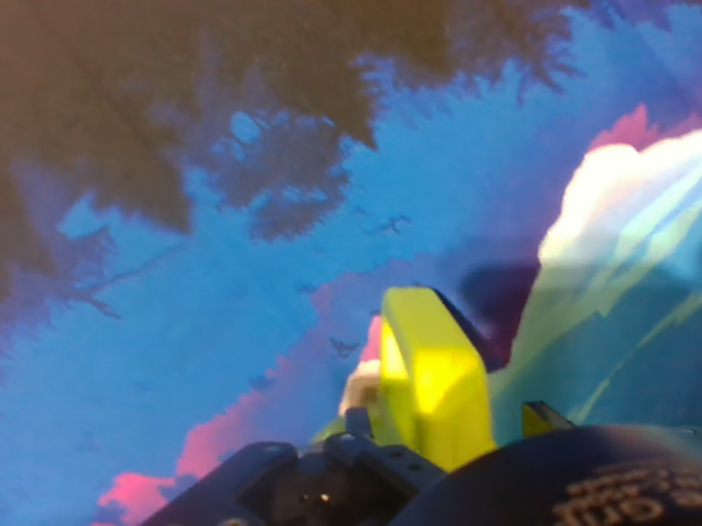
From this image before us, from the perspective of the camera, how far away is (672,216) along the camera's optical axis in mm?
330

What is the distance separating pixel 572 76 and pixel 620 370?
0.478ft

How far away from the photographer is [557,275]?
326 mm

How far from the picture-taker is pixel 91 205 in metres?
0.312

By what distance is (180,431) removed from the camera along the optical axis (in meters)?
0.317

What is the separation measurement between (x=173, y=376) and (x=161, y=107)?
128mm

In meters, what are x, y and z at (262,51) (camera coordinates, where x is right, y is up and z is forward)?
(-0.042, 0.101, 0.315)

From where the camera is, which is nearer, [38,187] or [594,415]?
[38,187]

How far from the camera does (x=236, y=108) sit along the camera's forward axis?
315mm

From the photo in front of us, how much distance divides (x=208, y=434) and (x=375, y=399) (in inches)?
3.24

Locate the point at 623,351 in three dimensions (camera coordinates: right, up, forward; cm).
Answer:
(13.4, -4.4, 33.0)

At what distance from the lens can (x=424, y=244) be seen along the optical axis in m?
0.322

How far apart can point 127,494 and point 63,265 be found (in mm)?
114

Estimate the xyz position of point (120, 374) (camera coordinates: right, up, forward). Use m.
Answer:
(-0.110, -0.054, 0.314)

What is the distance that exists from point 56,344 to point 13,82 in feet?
0.408

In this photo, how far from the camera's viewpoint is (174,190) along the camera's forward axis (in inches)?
12.36

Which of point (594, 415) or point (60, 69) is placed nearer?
point (60, 69)

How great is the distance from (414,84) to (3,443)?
0.260m

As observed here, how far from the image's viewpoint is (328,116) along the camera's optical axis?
31.7 cm

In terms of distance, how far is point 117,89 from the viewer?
311mm
